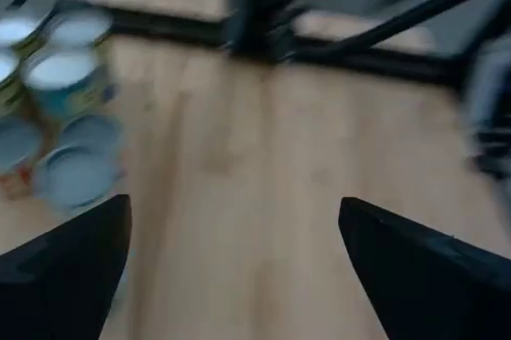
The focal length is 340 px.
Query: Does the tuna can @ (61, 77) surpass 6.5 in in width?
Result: No.
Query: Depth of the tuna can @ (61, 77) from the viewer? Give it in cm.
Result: Approximately 31.2 cm.
